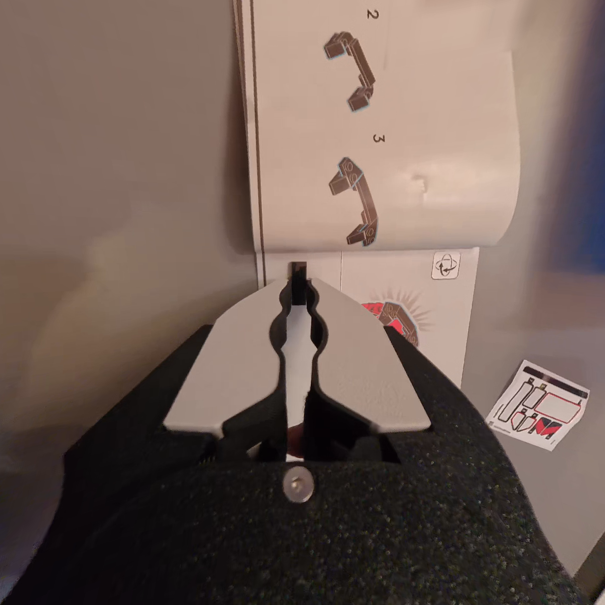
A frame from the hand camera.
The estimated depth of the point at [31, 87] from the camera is 11 cm.
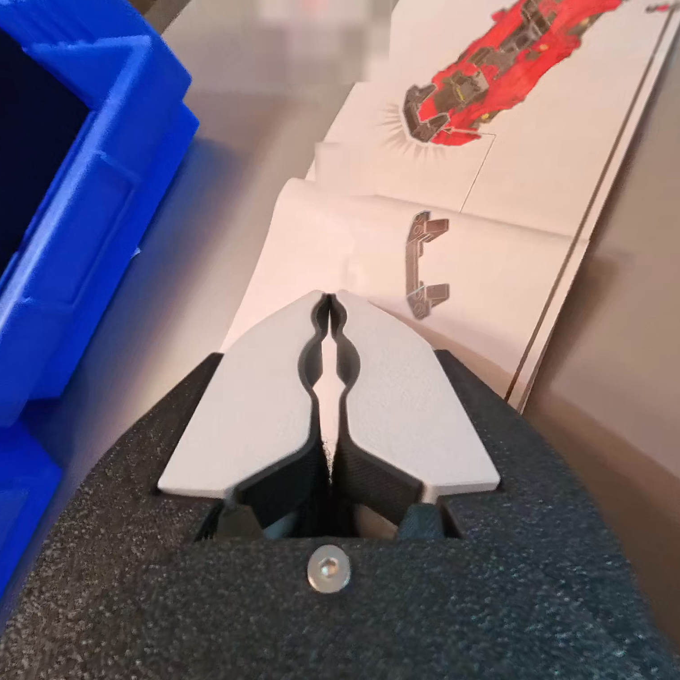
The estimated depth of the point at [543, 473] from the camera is 7 cm.
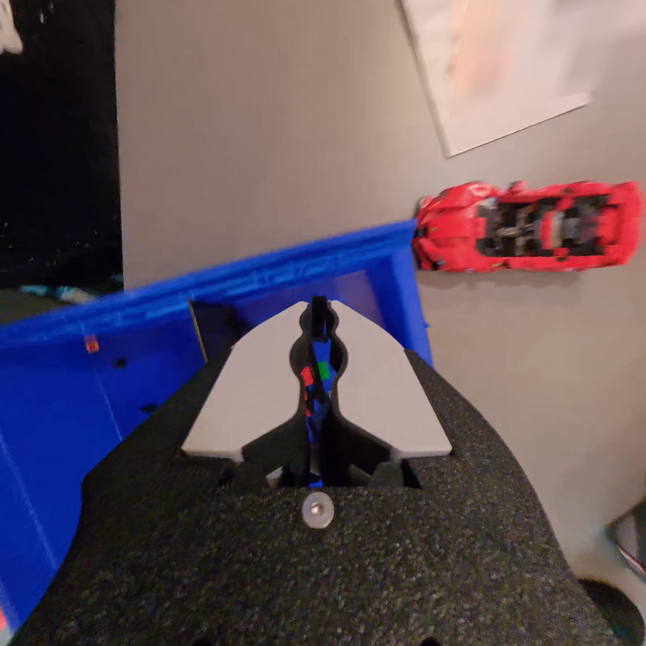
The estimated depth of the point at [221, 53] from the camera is 22 cm.
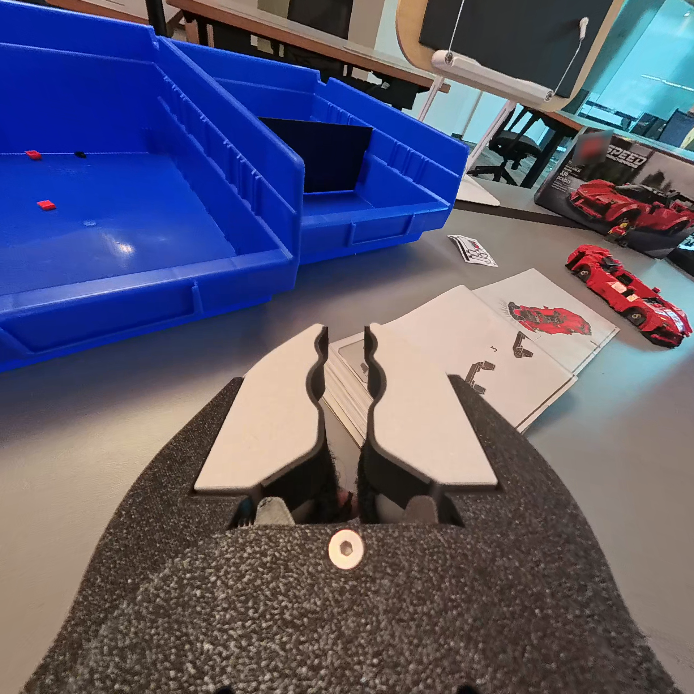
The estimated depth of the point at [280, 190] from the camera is 18 cm.
